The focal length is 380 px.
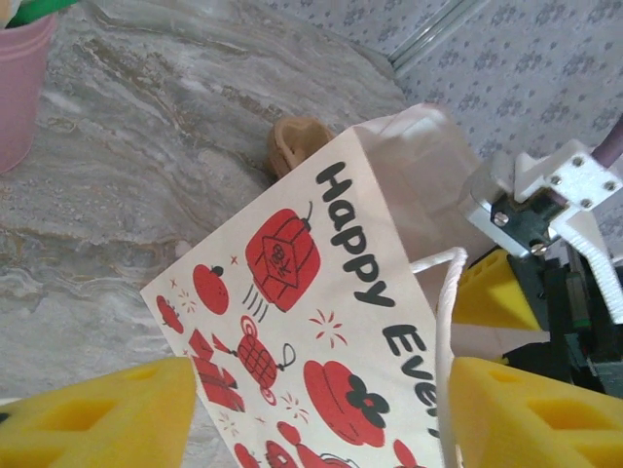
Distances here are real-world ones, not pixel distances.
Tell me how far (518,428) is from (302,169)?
0.141 metres

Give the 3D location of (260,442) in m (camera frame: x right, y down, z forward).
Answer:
(-0.044, 0.164, 0.300)

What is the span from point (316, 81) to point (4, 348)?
1.839ft

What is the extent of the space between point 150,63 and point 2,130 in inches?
8.75

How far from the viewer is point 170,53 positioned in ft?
1.538

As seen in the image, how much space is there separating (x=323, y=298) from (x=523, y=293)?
0.123m

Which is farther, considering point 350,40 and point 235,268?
point 350,40

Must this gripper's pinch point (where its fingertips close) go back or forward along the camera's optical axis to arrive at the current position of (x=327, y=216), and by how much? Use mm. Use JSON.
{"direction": "forward", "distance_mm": 89}

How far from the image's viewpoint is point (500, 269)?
228 millimetres

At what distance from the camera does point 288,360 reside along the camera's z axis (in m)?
0.237

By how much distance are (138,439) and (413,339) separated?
0.132m

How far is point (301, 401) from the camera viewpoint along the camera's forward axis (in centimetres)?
24.4

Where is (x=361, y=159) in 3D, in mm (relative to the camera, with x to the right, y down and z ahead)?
(19, -32, 162)

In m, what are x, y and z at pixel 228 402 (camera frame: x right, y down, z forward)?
(-0.072, 0.136, 0.309)

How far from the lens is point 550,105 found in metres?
0.716

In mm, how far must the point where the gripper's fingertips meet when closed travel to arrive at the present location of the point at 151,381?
39

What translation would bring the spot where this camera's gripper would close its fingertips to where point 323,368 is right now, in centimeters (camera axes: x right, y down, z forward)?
(0.3, 4.1, 12.6)

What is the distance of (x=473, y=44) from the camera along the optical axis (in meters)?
0.813

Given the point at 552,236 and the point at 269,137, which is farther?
the point at 269,137

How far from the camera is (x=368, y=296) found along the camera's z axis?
18.2 centimetres

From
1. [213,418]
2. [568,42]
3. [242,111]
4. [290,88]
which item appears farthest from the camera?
[568,42]

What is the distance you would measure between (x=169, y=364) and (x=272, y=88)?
21.45 inches

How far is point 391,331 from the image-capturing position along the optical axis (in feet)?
0.591

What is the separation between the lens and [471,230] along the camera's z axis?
256mm

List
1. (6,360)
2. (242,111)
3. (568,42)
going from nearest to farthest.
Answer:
(6,360) → (242,111) → (568,42)

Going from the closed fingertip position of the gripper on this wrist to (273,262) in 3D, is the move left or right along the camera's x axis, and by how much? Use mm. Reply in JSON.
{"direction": "left", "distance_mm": 26}

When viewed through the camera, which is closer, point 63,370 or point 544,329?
point 544,329
